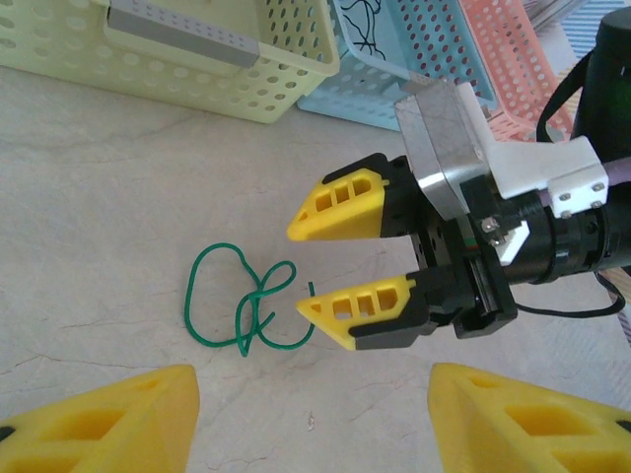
**Moving sideways, through which edge could the grey strip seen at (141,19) leave the frame after the shorter trip: right or left?**
left

**With the camera's leftward direction counted as positive, is the sideways correction the gripper needs to line up with the grey strip negative or positive?**
positive

